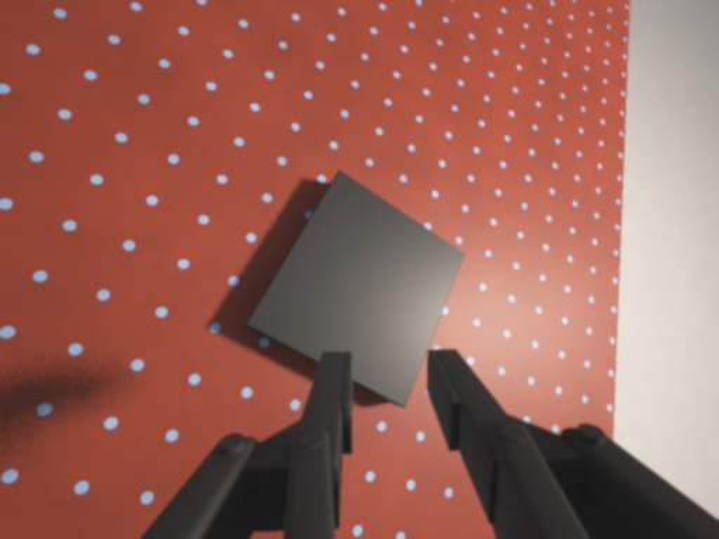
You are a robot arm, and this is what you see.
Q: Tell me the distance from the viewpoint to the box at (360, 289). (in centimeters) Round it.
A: About 21 cm
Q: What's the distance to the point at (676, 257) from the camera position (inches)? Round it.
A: About 61 in
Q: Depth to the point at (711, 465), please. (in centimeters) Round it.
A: About 135 cm
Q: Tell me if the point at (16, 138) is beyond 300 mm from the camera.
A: No
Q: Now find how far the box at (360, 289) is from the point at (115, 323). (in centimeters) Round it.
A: About 13 cm
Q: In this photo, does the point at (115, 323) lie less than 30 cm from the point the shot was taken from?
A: Yes
